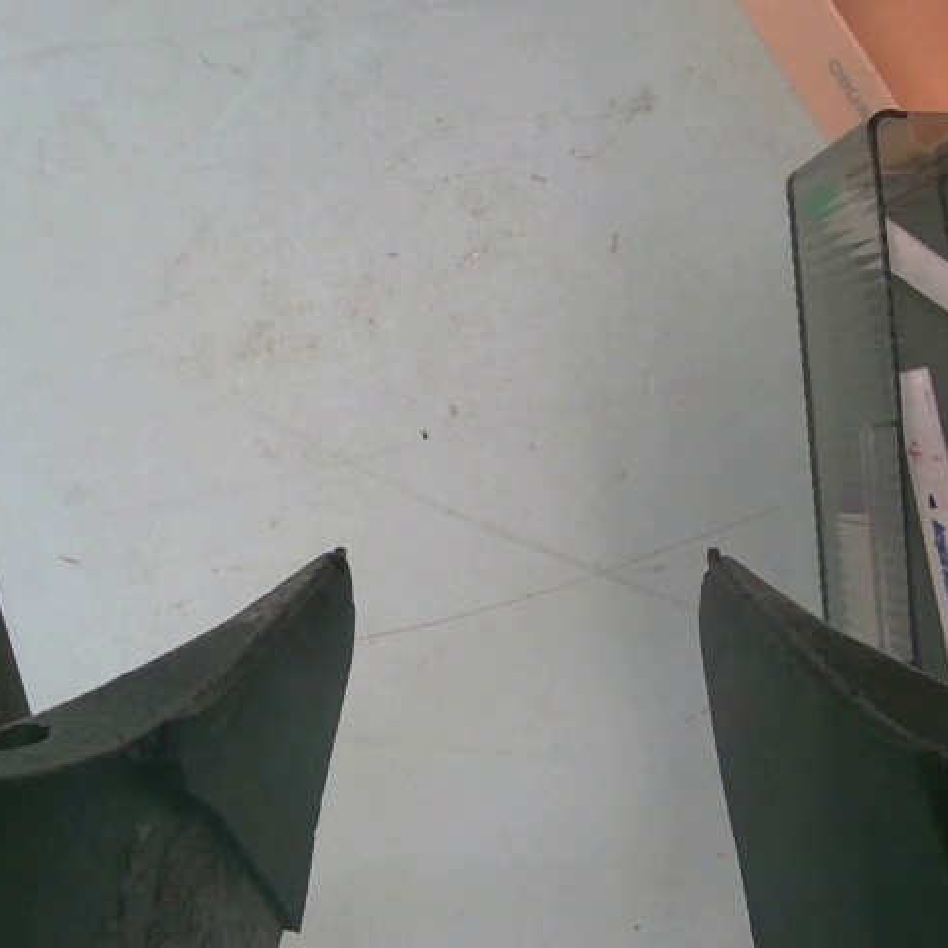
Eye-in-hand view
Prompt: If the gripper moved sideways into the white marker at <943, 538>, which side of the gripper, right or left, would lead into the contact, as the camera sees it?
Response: right

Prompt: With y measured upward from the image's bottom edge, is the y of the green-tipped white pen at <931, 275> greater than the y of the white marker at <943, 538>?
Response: yes

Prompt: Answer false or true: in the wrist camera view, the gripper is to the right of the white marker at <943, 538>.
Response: false

